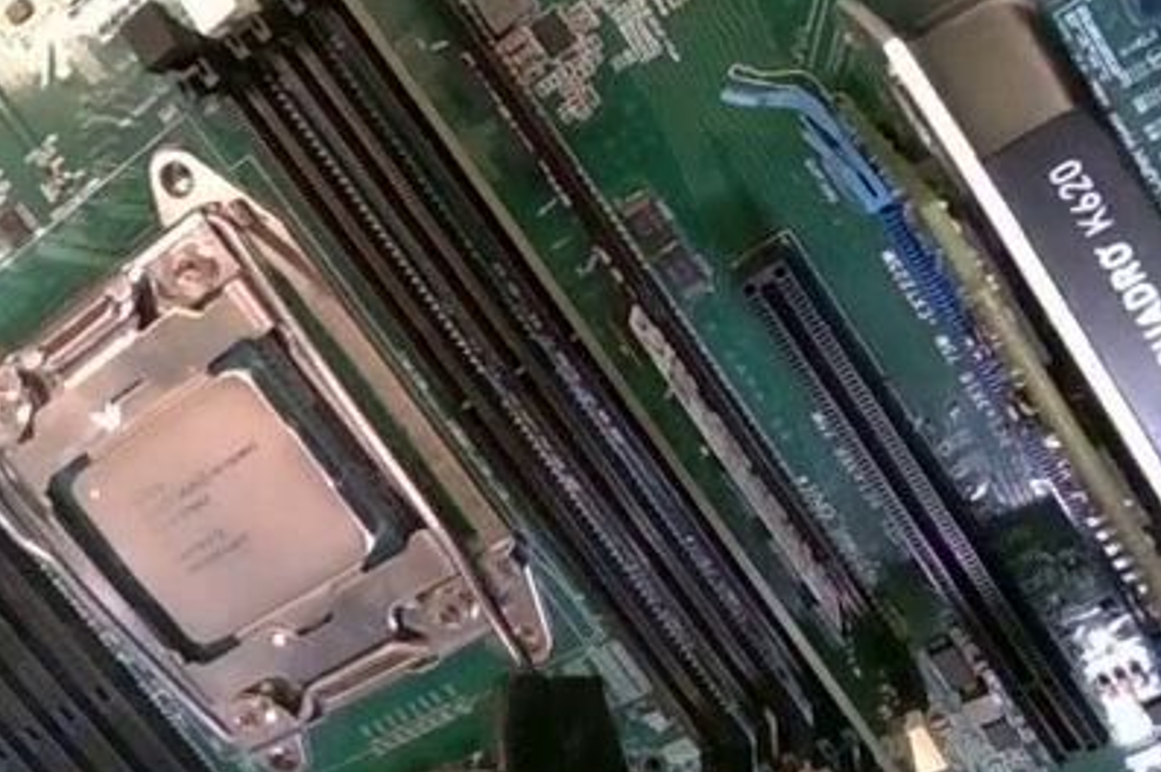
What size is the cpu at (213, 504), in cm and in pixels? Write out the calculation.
Physical span ≈ 3.9 cm
Edge pixels: (142, 415), (290, 600)
Apparent span = √((290 - 142)² + (600 - 415)²) = 237 px
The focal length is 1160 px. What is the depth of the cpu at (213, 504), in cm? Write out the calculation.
Distance = focal length · physical span / apparent span = 1160 · 3.9 / 237 = 19.1 cm
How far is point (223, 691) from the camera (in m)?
0.206
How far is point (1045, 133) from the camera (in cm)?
8.6
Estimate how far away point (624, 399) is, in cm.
17.2
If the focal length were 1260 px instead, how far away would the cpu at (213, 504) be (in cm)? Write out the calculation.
Distance = focal length · physical span / apparent span = 1260 · 3.9 / 237 = 20.7 cm
